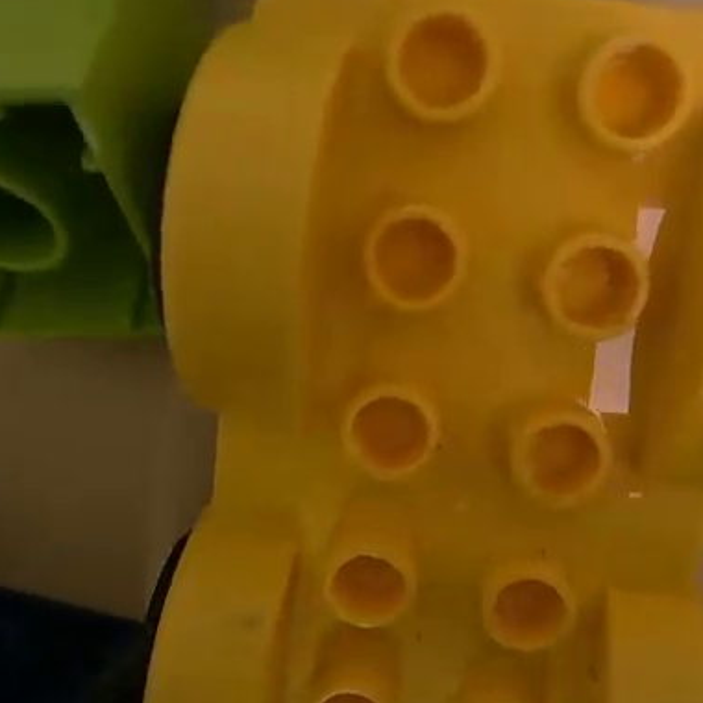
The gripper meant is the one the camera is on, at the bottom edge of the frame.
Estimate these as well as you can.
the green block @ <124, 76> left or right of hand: left
